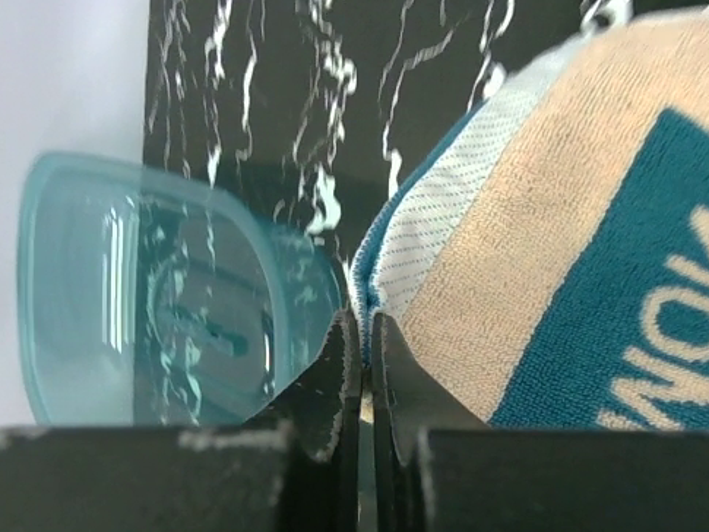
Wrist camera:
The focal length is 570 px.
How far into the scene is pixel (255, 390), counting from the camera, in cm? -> around 42.5 centimetres
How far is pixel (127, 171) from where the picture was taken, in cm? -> around 49.5 centimetres
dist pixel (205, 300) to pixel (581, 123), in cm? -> around 34.9 centimetres
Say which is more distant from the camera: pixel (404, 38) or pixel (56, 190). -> pixel (56, 190)
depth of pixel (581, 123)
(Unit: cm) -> around 17.4 centimetres
